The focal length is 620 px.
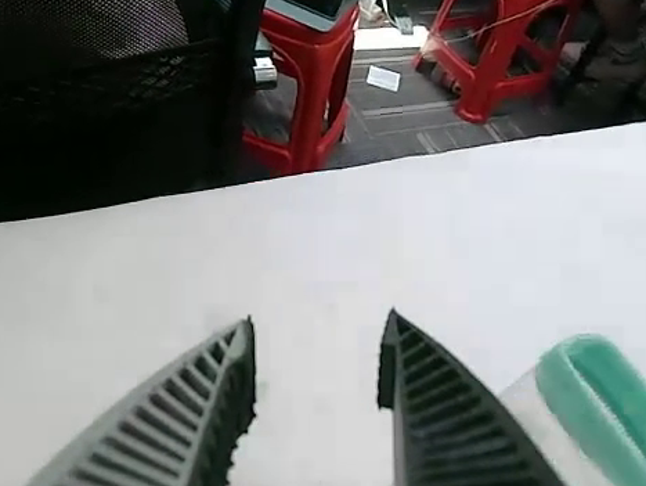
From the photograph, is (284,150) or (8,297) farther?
(284,150)

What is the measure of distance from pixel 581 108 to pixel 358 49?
763 millimetres

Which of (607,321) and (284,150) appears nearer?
(607,321)

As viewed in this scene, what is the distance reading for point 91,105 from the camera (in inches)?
27.10

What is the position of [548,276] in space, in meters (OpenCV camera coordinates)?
(0.186, 0.027, 0.528)

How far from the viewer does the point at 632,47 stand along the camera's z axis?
204.3 cm

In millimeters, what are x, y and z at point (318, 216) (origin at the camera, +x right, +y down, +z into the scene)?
(-3, -22, 521)

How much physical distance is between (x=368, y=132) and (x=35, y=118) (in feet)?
4.085

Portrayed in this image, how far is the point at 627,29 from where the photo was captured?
1.926m

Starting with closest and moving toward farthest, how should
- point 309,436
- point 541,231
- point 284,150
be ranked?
1. point 309,436
2. point 541,231
3. point 284,150

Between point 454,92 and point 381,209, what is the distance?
161.5cm

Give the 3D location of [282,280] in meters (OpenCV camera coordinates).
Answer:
(-0.030, 0.028, 0.470)

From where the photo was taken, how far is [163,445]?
93 mm

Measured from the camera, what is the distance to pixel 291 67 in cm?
137.4

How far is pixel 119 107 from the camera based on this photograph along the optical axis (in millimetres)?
704

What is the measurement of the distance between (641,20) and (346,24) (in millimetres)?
1042

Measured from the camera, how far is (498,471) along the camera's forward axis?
0.294 ft

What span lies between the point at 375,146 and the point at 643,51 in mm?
986

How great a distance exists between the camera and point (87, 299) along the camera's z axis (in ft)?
1.401

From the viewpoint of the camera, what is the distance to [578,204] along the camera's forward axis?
597mm

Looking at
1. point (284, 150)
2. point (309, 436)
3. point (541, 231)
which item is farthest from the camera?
point (284, 150)

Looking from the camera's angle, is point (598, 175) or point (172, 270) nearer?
point (172, 270)

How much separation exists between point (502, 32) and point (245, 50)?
4.481ft
